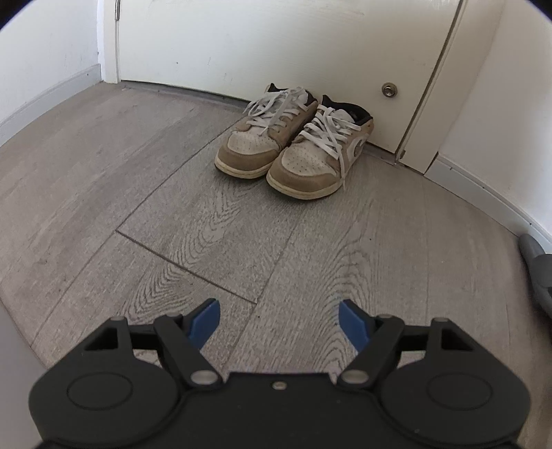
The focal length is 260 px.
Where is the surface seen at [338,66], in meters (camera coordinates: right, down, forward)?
(0.100, -0.316, 0.392)

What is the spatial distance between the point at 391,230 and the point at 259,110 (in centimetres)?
26.2

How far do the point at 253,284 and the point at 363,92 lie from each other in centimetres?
39.4

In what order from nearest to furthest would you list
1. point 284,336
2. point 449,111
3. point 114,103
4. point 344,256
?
point 284,336
point 344,256
point 449,111
point 114,103

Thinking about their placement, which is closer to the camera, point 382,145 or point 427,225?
point 427,225

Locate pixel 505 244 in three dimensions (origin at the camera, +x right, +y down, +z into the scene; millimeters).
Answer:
(472, 8, 406)

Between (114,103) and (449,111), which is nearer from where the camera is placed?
(449,111)

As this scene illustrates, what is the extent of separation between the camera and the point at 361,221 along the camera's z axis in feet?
1.138

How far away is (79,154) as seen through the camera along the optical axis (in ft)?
1.109

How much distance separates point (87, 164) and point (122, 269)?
0.751ft

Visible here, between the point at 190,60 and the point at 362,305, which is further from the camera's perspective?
the point at 190,60

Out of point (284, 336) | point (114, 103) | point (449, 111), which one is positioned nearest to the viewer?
point (284, 336)

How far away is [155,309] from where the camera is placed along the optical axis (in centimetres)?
22.6

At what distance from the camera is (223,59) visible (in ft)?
1.475

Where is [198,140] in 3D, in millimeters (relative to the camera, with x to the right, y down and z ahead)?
(-144, -169, 405)

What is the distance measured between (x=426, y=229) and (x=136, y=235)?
407 millimetres

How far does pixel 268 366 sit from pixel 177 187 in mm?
253

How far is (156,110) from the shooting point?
1.505 ft

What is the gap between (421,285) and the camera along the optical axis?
299 millimetres

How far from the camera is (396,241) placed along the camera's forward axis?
13.26 inches

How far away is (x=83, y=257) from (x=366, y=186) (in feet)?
1.356

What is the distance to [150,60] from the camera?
0.487 metres

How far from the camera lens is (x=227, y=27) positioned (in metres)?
0.391
